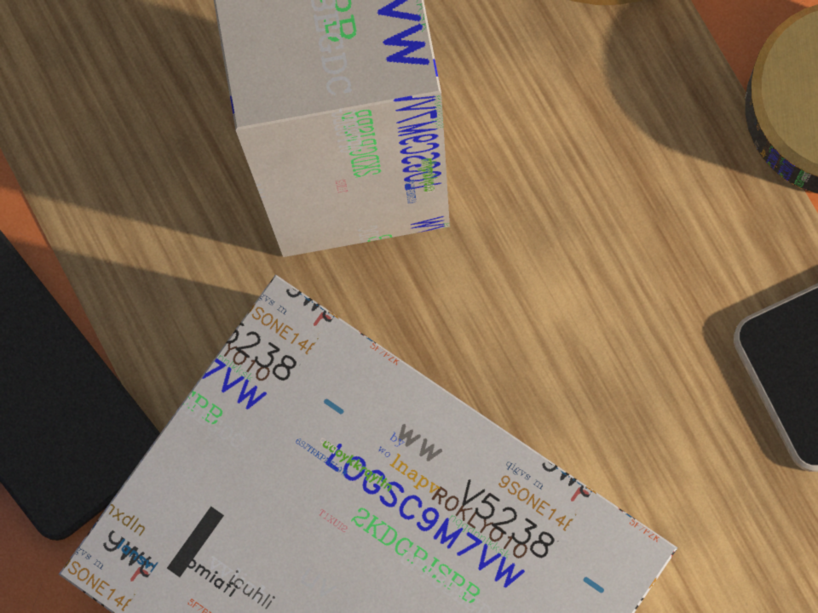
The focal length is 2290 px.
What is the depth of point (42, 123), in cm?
107.2
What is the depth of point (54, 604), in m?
1.026
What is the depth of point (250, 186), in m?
1.063
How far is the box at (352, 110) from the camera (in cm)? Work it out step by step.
Real span: about 7.8 cm
Edge pixels: (236, 130), (440, 96)
Span in pixels = sqrt((440 - 236)^2 + (130 - 96)^2) = 207 px
Distance from the camera = focal length * real span / span in pixels = 2290 * 7.8 / 207 = 86.3 cm
